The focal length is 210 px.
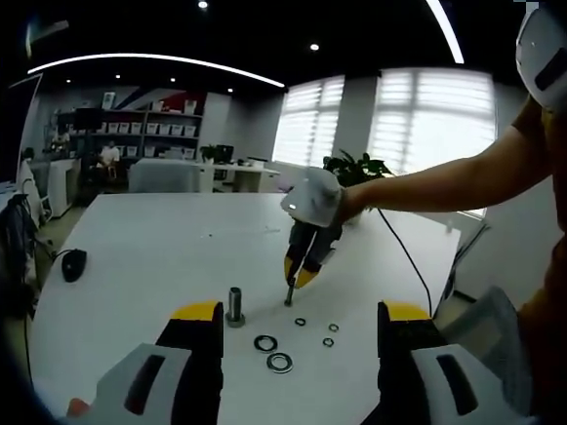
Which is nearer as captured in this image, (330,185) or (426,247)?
(330,185)

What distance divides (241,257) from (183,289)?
19.4 centimetres

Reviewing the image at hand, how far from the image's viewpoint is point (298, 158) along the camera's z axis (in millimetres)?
3739

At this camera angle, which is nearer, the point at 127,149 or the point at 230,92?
the point at 127,149

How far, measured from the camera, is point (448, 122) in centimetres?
159.5

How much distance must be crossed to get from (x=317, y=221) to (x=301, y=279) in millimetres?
114

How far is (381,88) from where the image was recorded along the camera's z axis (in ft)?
7.45

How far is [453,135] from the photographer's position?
5.149ft

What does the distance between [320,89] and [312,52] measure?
2.482ft

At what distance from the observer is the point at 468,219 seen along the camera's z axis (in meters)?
1.44

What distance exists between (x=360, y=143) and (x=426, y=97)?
1.16 meters

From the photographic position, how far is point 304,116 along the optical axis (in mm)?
3608

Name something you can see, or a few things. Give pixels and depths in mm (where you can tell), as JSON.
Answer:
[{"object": "large bolt", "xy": [236, 308], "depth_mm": 281}, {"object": "small bolt", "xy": [289, 295], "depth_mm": 360}, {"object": "black mouse", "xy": [74, 264]}]

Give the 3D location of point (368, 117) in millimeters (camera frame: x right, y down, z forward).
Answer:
(1158, -1326, 2463)

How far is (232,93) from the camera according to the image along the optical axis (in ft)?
15.66

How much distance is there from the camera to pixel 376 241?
0.83 meters

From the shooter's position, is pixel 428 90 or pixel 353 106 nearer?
pixel 428 90

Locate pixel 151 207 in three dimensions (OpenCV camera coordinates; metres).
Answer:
(-0.561, -0.025, 0.748)
